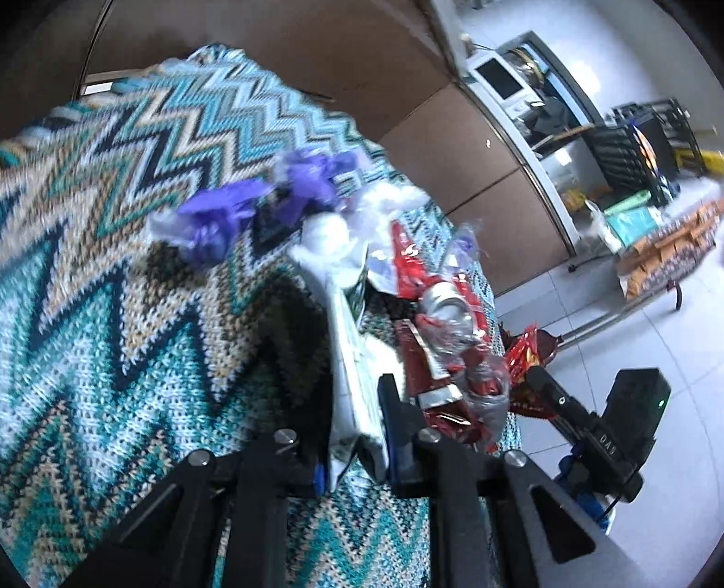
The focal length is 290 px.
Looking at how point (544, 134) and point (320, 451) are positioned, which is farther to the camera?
point (544, 134)

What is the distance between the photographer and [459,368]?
17.8 centimetres

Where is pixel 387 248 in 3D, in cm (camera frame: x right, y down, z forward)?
(2.0, -3.6, 22.3)

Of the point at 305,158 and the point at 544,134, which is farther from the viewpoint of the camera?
the point at 544,134

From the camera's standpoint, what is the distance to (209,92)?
0.184m

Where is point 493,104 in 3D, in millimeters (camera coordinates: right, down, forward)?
(527, -766, 867)

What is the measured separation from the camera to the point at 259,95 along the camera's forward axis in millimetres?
244

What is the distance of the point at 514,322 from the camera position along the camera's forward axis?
106.0cm

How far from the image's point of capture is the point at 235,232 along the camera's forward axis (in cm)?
11.4

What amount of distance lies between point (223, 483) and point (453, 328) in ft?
0.525

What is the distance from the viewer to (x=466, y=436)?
0.167m

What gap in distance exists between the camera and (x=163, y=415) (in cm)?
8.4

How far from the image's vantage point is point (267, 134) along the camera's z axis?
0.221 metres

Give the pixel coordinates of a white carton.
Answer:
(353, 366)

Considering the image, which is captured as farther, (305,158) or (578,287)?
(578,287)

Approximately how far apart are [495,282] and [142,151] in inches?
52.52

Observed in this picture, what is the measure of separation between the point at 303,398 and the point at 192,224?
10.0 cm

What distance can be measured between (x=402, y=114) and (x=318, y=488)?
1217mm
